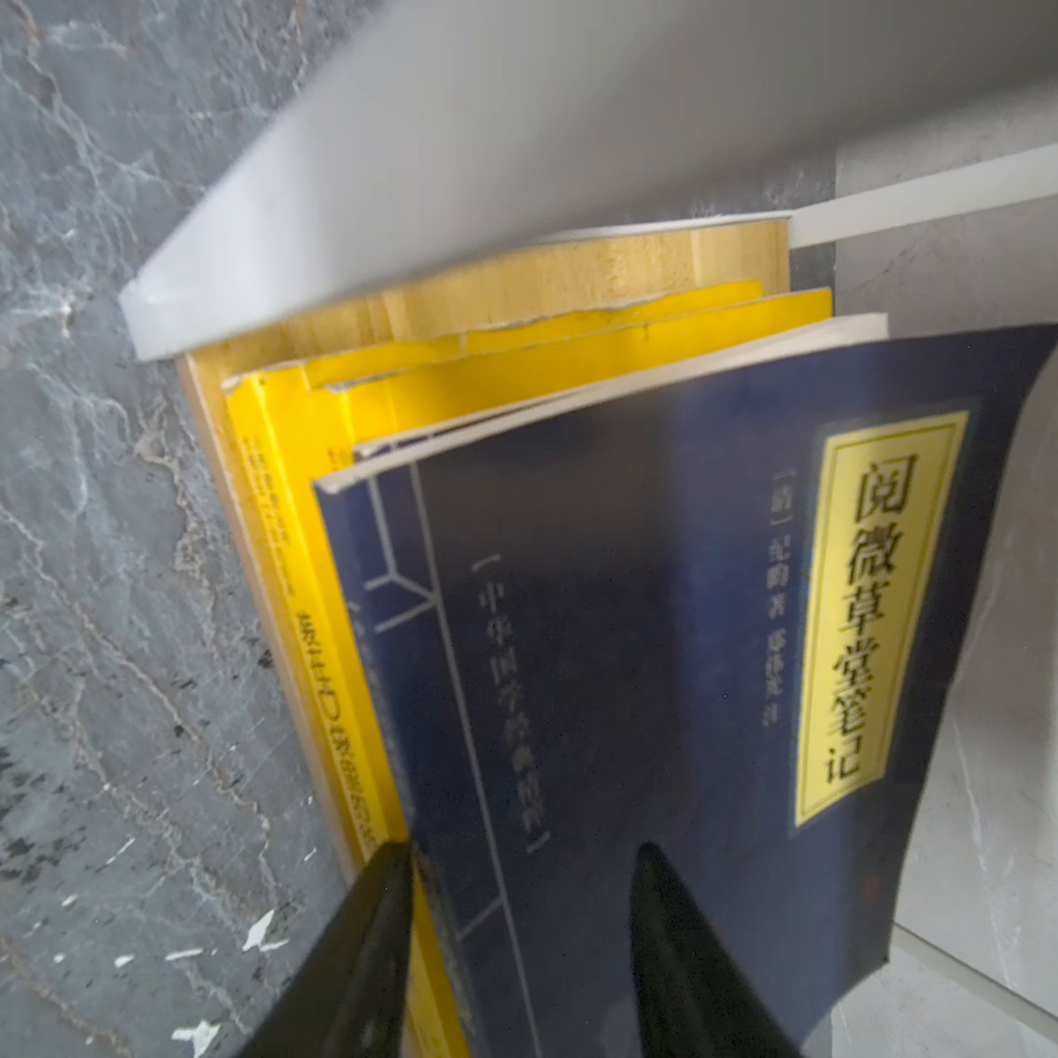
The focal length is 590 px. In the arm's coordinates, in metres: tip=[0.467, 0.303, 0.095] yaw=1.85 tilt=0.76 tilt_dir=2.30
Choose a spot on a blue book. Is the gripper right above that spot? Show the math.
Blue book: pixel (661, 570)
Where the gripper would land: (512, 868)
Gap right in the image ≈ 0.026 m
Gap up in the image ≈ 0.043 m
Image right, in the arm's axes = (cos(yaw), sin(yaw)) = (cos(1.85), sin(1.85)) = (-0.276, 0.961)
Image up, in the arm's axes = (-sin(yaw), cos(yaw)) = (-0.961, -0.276)
Move = gap right × image right + gap up × image up = 0.026 × (-0.276, 0.961) + 0.043 × (-0.961, -0.276) = (-0.048, 0.013) m
Goal = tip + move = (0.467, 0.303) + (-0.048, 0.013) = (0.419, 0.316) m
Length of the move = √((-0.048)² + 0.013²) = 0.050 m
Lined up (within 0.02 m)? 0.050 ≥ 0.02, so no
